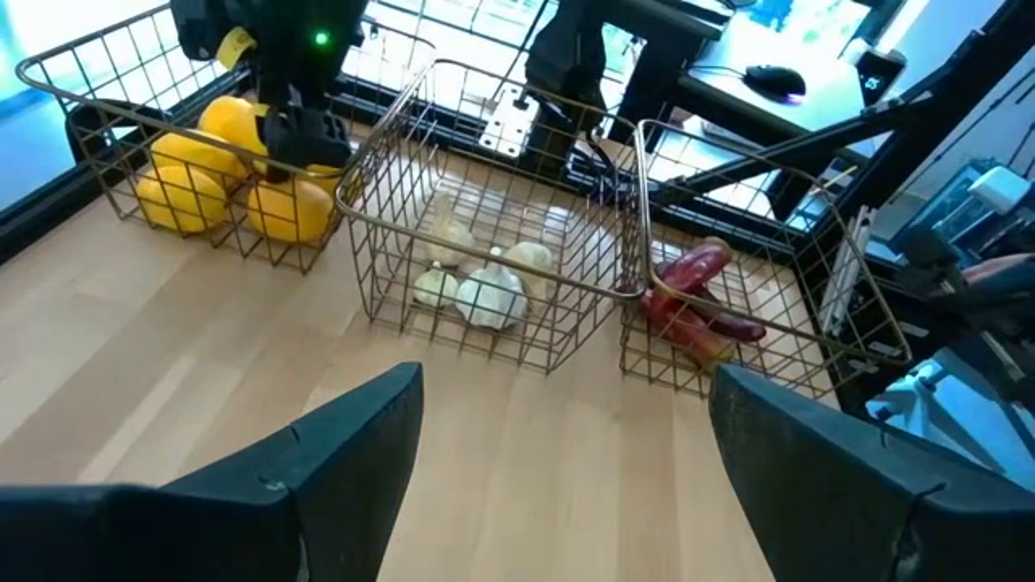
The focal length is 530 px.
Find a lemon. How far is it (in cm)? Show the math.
Position in the image: (185, 210)
Endpoints: (139, 198), (225, 198)
Size in pixels = 225 - 139 = 86 px
Physical size ≈ 6.5 cm
Depth = focal length × physical size / size in pixels = 530 × 6.5 / 86 = 40.1 cm
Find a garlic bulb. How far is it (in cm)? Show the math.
Position in the image: (490, 299)
Endpoints: (477, 270), (504, 325)
Size in pixels = √((504 - 477)² + (325 - 270)²) = 61 px
Physical size ≈ 5.3 cm
Depth = focal length × physical size / size in pixels = 530 × 5.3 / 61 = 46.0 cm
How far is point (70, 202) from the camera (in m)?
0.416
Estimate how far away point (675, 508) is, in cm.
38.4
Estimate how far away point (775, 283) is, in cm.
62.9
